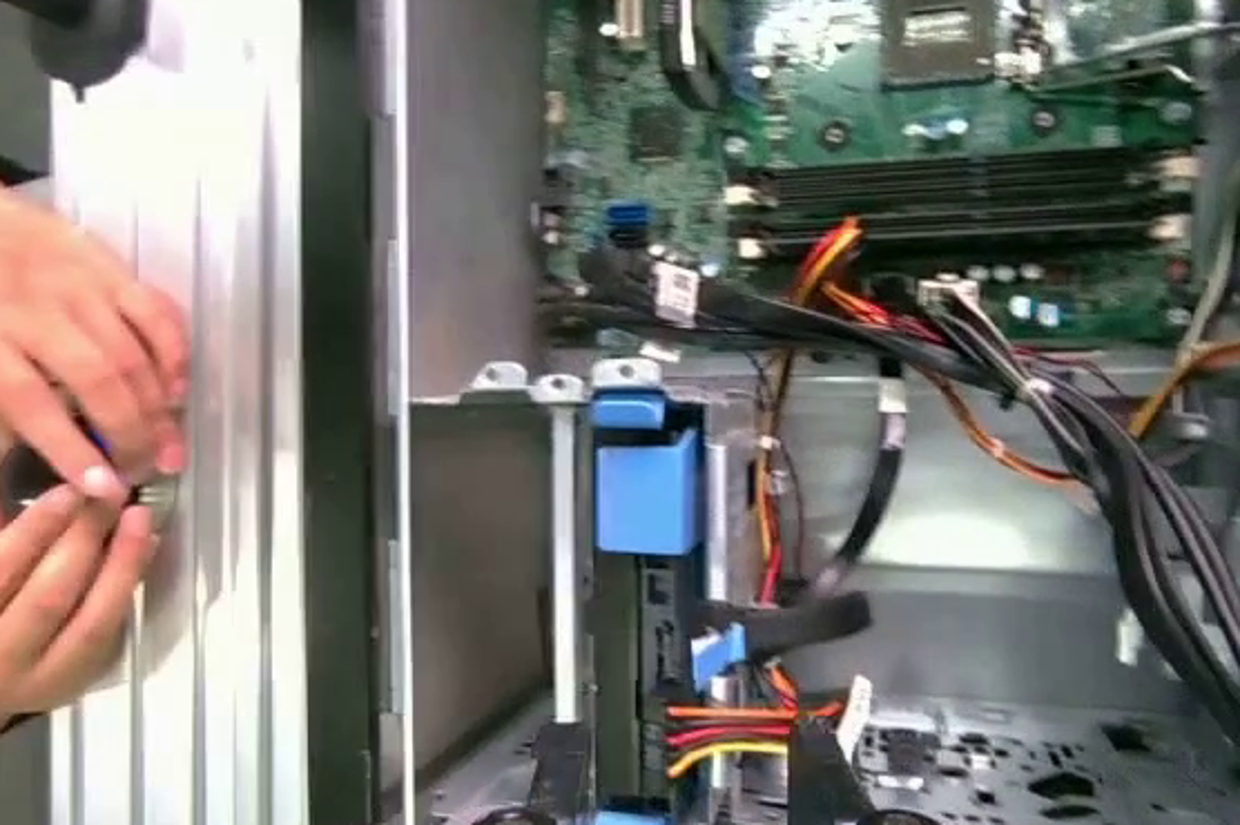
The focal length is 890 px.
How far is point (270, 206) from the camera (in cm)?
43.0
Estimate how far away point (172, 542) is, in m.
0.450
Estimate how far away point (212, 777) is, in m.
0.445
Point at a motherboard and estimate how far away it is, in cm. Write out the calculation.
Pixel: (953, 54)
Opposite edges: (547, 90), (1203, 104)
Span in pixels = sqrt((1203 - 547)^2 + (104 - 90)^2) = 656 px
Real span ≈ 24.6 cm
Depth = focal length * real span / span in pixels = 890 * 24.6 / 656 = 33.4 cm
